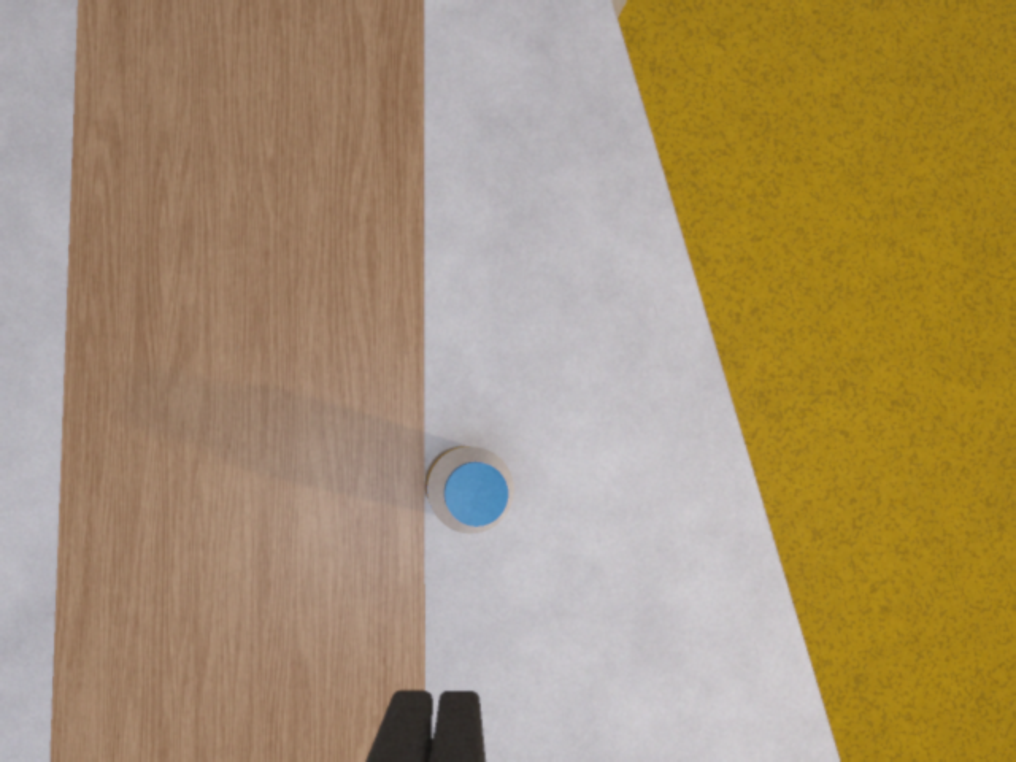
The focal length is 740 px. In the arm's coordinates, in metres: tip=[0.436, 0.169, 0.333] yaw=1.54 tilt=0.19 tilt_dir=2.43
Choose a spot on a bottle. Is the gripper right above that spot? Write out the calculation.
Bottle: pixel (469, 488)
Spot straight below the gripper: (412, 537)
Gap right in the image: about 0.024 m
Gap up in the image: about 0.035 m
Image right, in the arm's axes = (cos(yaw), sin(yaw)) = (cos(1.54), sin(1.54)) = (0.031, 1.000)
Image up, in the arm's axes = (-sin(yaw), cos(yaw)) = (-1.000, 0.031)
Move = gap right * image right + gap up * image up = 0.024 * (0.031, 1.000) + 0.035 * (-1.000, 0.031) = (-0.034, 0.025) m
Goal = tip + move = (0.436, 0.169) + (-0.034, 0.025) = (0.402, 0.194) m
Distance to move = sqrt((-0.034)^2 + 0.025^2) = 0.042 m
Lined up (within 0.02 m)? 0.042 >= 0.02, so no
